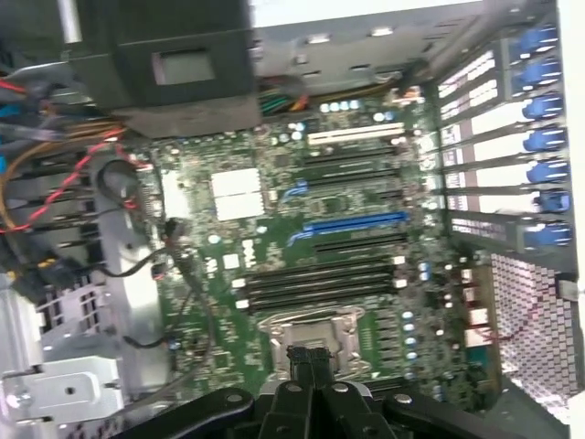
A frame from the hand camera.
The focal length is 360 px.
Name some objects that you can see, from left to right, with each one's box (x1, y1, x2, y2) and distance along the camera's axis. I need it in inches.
1. red cable: [0, 129, 122, 234]; 9.8 in
2. silver metal bracket: [0, 356, 123, 424]; 10.6 in
3. black cable: [0, 123, 65, 142]; 8.0 in
4. black cable: [90, 248, 168, 278]; 13.1 in
5. black cable: [96, 159, 138, 209]; 13.0 in
6. black cable: [122, 289, 195, 349]; 13.7 in
7. black cable: [143, 150, 166, 224]; 13.2 in
8. green motherboard: [152, 95, 475, 409]; 13.6 in
9. blue expansion slot: [288, 211, 409, 246]; 13.6 in
10. black memory module slot: [303, 147, 397, 166]; 13.3 in
11. black memory module slot: [307, 169, 399, 189]; 13.5 in
12. black memory module slot: [314, 233, 408, 254]; 13.6 in
13. red cable: [476, 296, 541, 341]; 10.6 in

